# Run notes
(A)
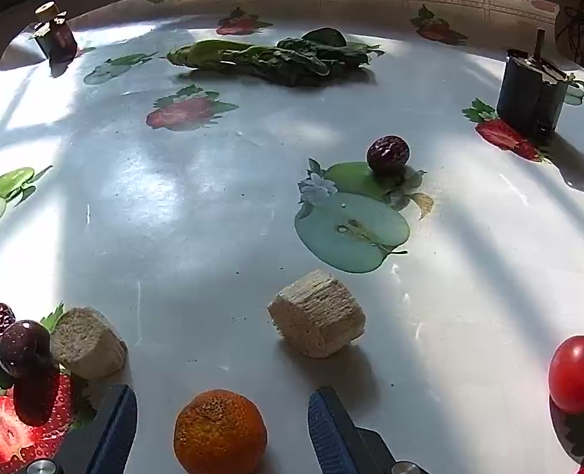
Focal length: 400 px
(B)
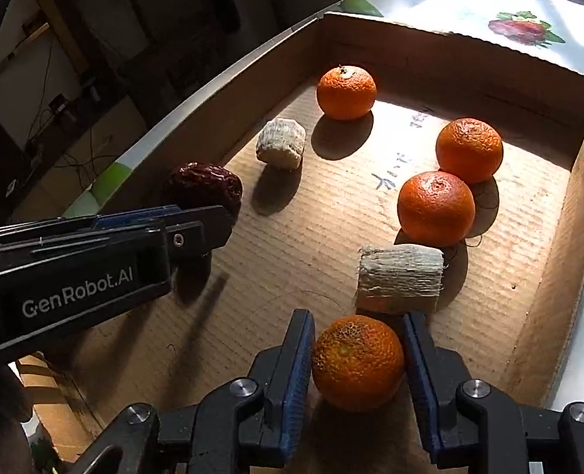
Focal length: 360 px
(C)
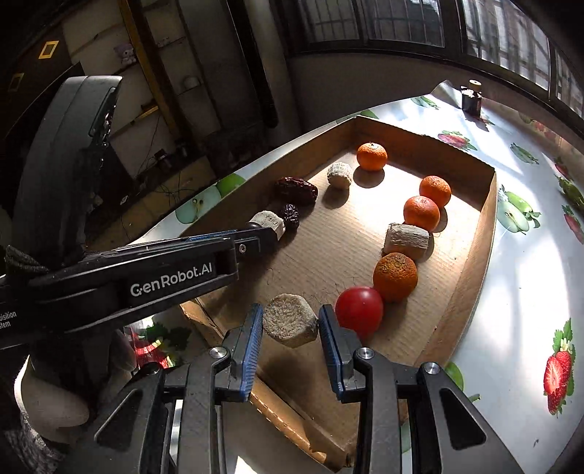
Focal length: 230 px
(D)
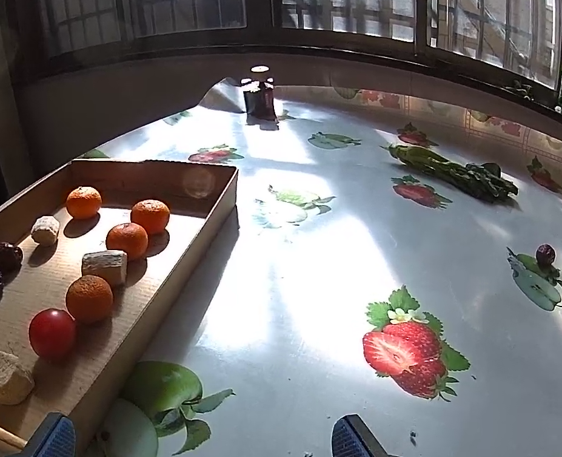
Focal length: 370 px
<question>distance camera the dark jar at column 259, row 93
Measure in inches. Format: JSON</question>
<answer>{"value_in": 26.8}</answer>
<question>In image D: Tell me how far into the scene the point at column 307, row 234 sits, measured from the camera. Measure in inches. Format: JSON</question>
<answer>{"value_in": 12.8}</answer>
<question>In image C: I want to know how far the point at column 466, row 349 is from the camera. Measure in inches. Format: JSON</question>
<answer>{"value_in": 4.2}</answer>
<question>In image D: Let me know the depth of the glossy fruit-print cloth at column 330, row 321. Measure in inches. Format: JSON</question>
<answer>{"value_in": 9.2}</answer>
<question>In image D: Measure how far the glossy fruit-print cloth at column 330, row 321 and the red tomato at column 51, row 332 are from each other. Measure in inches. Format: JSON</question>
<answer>{"value_in": 6.7}</answer>
